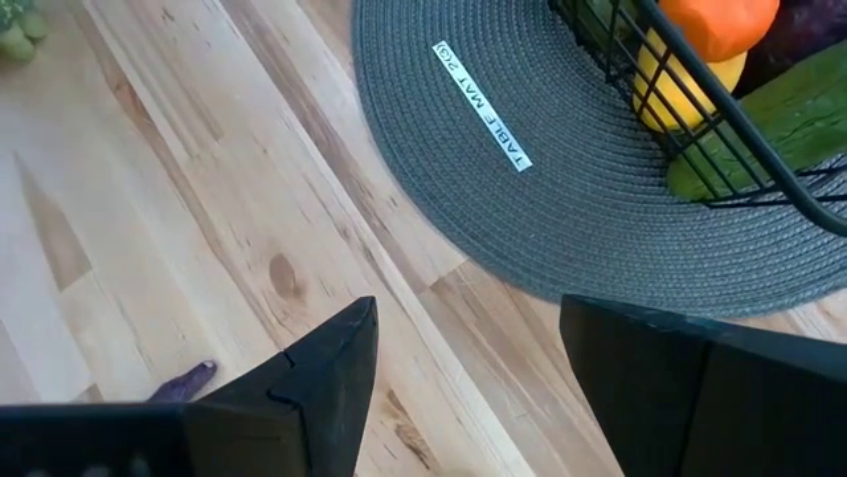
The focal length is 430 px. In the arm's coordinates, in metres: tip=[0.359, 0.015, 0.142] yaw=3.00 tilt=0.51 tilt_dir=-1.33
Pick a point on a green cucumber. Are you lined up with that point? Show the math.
Green cucumber: pixel (796, 107)
Spot straight below the gripper: (501, 298)
Gap right in the picture ≈ 0.128 m
Gap up in the picture ≈ 0.082 m
Picture right, in the arm's axes = (cos(yaw), sin(yaw)) = (cos(3.00), sin(3.00)) = (-0.990, 0.141)
Picture up, in the arm's axes = (-sin(yaw), cos(yaw)) = (-0.141, -0.990)
Move = gap right × picture right + gap up × picture up = 0.128 × (-0.990, 0.141) + 0.082 × (-0.141, -0.990) = (-0.138, -0.063) m
New position = tip + move = (0.359, 0.015) + (-0.138, -0.063) = (0.221, -0.048) m
Distance to move = √((-0.138)² + (-0.063)²) = 0.152 m
Lined up (within 0.02 m)? 0.152 ≥ 0.02, so no
